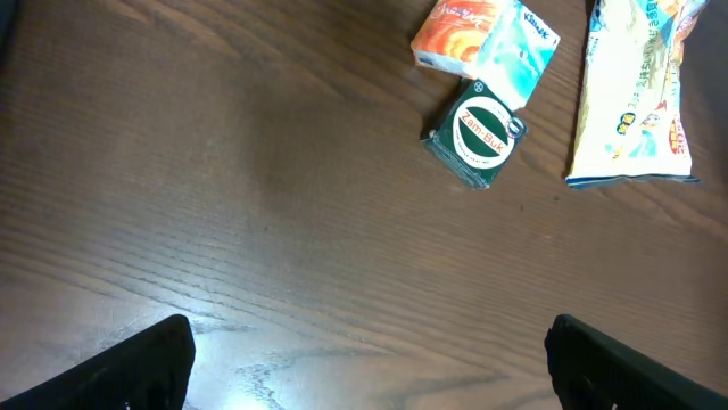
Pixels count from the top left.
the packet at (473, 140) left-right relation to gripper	right
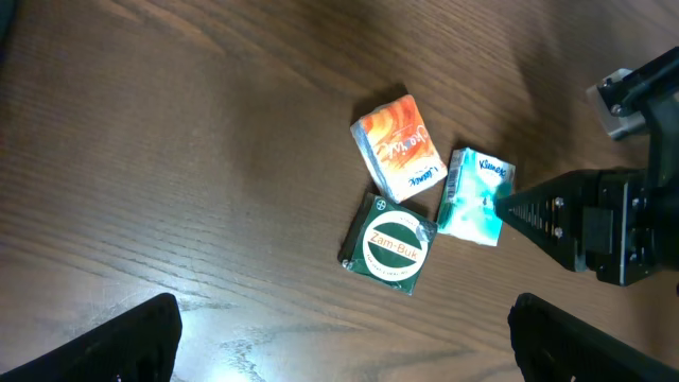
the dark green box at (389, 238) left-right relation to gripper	right
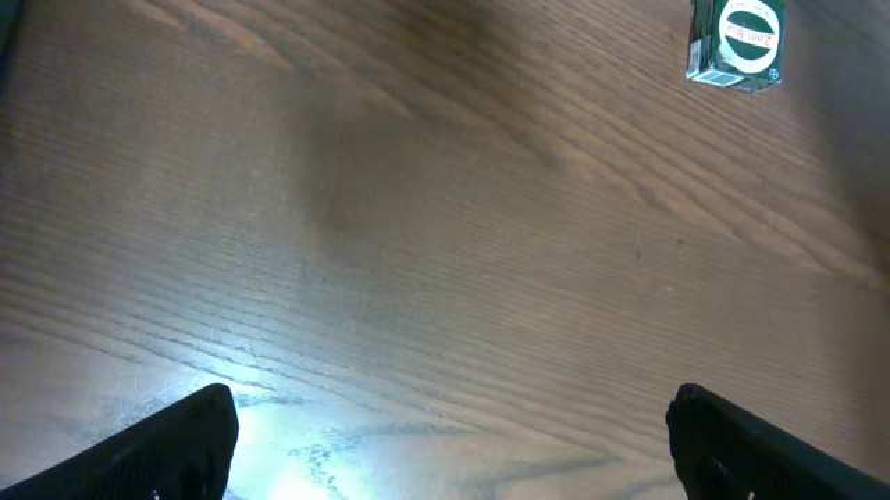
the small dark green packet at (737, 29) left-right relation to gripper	right
